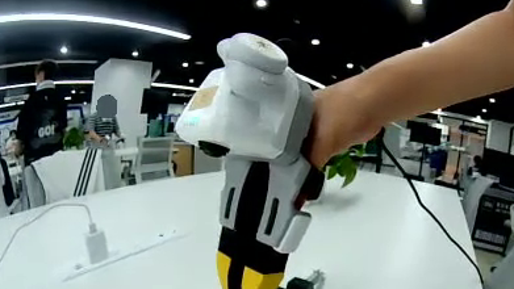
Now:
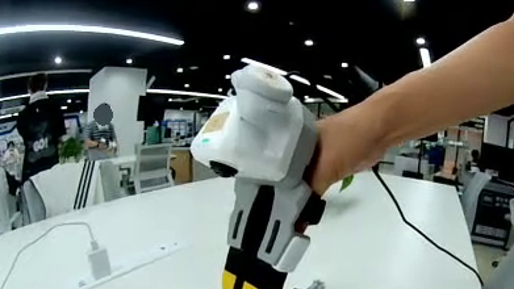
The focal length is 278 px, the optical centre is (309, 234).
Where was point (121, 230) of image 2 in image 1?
[120, 217]
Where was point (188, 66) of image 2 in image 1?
[194, 61]
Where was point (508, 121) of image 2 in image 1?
[511, 128]
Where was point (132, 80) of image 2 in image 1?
[137, 73]
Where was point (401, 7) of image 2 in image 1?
[408, 9]
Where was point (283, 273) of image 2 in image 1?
[284, 255]
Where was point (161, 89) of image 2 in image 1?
[165, 84]
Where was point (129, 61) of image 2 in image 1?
[135, 53]
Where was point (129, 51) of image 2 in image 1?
[135, 44]
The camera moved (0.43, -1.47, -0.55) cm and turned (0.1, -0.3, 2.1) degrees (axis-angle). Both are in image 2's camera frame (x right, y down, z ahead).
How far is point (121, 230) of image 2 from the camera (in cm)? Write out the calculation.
Match in image 1: (120, 217)
Lens distortion: too large to triangulate
Depth by eye: about 61.1 cm
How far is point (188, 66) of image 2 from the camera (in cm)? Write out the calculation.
Match in image 1: (194, 61)
Lens distortion: too large to triangulate
Depth by eye: about 499.8 cm
